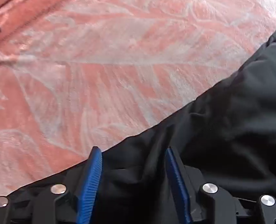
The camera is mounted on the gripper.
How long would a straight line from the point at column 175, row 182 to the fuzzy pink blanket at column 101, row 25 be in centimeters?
22.3 cm

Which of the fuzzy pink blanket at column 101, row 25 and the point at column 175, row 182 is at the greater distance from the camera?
the fuzzy pink blanket at column 101, row 25

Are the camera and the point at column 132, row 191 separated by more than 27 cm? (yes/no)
no

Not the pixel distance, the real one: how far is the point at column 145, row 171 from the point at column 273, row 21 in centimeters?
27.1 cm

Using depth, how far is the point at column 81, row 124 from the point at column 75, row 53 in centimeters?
9.6 cm

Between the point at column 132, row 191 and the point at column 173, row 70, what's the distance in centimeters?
12.6 cm

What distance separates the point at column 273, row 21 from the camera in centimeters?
21.9 cm

